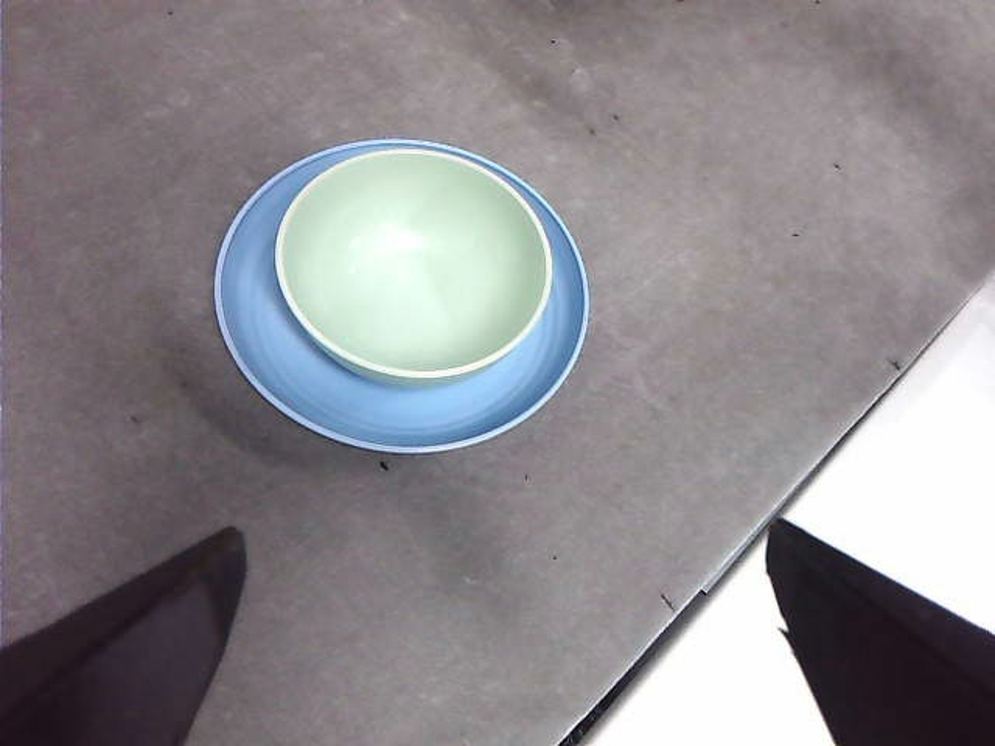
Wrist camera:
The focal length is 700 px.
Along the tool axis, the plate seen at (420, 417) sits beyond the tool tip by 23.2 cm.
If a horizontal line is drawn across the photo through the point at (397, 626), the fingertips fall above it.
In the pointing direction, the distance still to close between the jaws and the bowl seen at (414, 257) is 30.7 cm.
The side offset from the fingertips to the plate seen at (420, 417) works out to 4.7 cm to the left.
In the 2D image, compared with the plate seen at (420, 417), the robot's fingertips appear lower.
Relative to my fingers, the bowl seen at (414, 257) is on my left.
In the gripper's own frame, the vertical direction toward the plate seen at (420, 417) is down.
